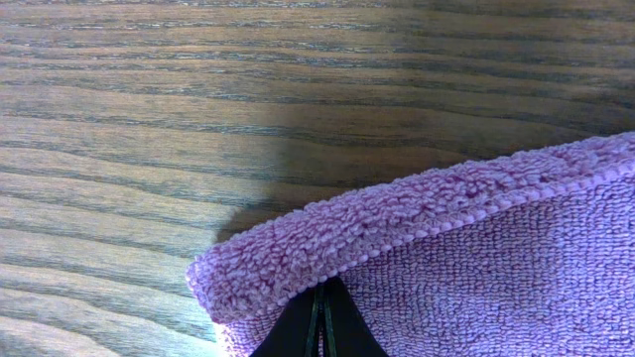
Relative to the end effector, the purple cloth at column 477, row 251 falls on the right.
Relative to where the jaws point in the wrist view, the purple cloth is two centimetres up.
